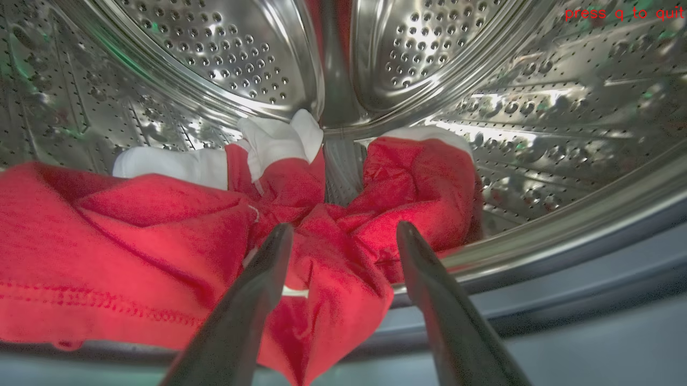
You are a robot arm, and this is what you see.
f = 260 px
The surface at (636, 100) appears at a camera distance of 8 inches.
